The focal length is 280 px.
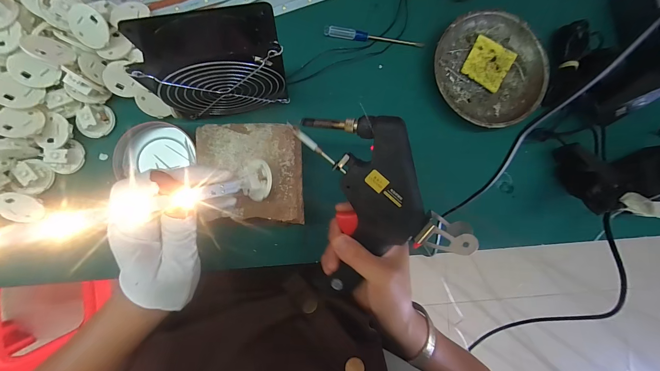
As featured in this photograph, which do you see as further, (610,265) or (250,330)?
(610,265)

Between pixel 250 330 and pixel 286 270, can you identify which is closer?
pixel 250 330

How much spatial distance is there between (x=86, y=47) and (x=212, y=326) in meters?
0.314

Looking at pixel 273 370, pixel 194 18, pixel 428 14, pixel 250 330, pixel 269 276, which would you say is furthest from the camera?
pixel 428 14

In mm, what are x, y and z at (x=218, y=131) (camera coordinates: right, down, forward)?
(-113, -55, 284)

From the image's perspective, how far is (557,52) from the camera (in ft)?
1.201

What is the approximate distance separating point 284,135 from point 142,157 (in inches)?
6.75

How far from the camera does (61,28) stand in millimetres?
282

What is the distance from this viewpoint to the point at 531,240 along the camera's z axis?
0.370 metres

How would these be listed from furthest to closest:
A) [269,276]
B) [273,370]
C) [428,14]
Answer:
[428,14] → [269,276] → [273,370]

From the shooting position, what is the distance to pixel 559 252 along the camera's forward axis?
16.03 inches

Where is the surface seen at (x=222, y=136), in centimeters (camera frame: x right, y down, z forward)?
(-10.9, -5.0, 28.4)

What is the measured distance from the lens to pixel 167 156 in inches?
12.88

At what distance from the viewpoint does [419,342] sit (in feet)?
0.944

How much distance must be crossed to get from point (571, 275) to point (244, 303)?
44.3 cm

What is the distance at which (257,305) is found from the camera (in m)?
0.292

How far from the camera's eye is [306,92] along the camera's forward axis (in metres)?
0.341

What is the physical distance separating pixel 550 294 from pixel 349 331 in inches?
14.74

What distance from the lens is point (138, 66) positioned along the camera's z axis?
0.218m

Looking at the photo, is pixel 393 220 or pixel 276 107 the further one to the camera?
pixel 276 107

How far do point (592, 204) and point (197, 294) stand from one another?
0.440 metres

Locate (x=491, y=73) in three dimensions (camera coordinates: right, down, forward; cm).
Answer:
(20.8, -14.4, 35.8)

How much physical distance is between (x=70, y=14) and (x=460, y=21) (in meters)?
0.425
